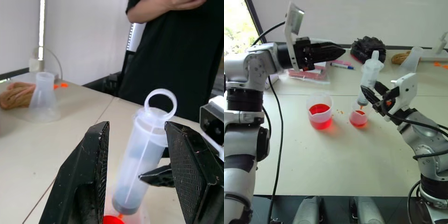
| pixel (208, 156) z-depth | 0.066m. |
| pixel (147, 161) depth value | 0.189m. |
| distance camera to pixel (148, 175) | 0.193m. |
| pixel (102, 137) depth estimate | 0.081m. |
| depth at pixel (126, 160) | 0.204m. |
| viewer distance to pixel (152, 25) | 0.716m. |
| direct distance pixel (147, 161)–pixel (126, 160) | 0.026m. |
